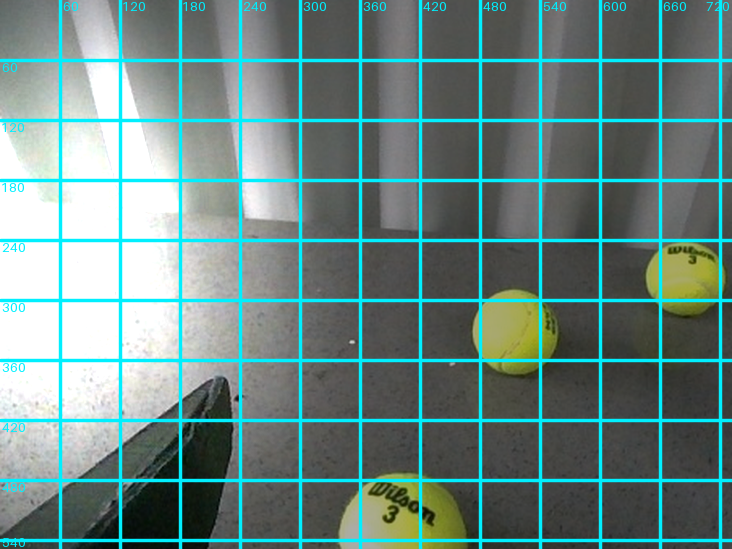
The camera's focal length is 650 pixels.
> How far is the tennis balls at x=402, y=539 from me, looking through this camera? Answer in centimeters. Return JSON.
{"estimate_cm": 32.7}
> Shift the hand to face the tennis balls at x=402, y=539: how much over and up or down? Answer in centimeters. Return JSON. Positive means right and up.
{"right_cm": -2.4, "up_cm": -21.3}
